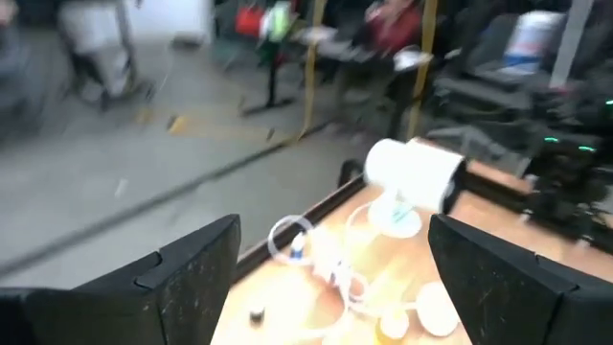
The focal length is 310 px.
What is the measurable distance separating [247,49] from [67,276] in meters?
3.718

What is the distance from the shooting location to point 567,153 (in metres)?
0.560

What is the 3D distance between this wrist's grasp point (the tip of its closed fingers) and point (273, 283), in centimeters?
38.8

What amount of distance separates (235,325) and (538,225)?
649 millimetres

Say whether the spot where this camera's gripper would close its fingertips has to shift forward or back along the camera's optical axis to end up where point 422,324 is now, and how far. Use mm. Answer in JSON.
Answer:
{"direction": "forward", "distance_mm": 308}

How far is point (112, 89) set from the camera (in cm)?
285.4

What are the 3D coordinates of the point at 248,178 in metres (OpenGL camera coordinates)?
(-0.433, -0.015, -2.220)

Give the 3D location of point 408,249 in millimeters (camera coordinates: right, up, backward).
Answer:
(179, -132, -559)

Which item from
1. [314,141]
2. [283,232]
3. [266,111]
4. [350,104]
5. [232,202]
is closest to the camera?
[283,232]

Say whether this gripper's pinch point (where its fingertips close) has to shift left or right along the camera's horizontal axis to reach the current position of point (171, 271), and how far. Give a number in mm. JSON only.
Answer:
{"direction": "left", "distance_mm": 38}

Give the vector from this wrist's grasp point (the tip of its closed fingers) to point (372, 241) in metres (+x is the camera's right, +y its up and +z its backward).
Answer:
(0.104, -0.100, -0.455)

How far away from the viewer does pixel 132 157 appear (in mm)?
2284

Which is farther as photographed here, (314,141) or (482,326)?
(314,141)

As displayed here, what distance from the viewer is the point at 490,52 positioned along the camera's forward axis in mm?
1247

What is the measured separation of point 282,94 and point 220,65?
1.303 metres

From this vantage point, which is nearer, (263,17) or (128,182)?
(128,182)

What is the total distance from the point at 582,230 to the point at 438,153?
1.257 ft

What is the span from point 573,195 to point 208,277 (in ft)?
2.542

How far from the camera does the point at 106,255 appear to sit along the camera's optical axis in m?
1.533

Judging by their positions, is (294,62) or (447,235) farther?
(294,62)

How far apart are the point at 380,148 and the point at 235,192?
5.411ft

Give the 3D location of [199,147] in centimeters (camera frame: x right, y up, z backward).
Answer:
(-88.5, 23.8, -250.3)

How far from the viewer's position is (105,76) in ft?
9.341

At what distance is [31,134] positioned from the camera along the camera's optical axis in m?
2.393

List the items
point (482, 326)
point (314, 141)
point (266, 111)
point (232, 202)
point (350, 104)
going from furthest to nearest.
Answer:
point (350, 104) > point (266, 111) > point (314, 141) > point (232, 202) > point (482, 326)

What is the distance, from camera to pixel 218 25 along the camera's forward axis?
4310 mm

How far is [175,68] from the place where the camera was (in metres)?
4.070
